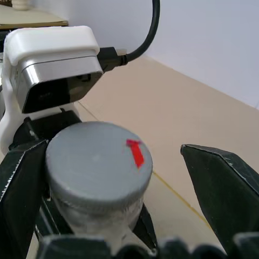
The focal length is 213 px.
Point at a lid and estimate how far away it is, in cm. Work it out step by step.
Pixel: (99, 162)
Opposite edges: (47, 166), (151, 166)
Apparent size = 151 - 47 = 104 px
True size ≈ 4.5 cm
Distance = focal length * true size / apparent size = 213 * 4.5 / 104 = 9.2 cm
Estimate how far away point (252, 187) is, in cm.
6.1
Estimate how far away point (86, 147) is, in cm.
9.6
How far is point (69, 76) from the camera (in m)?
0.10
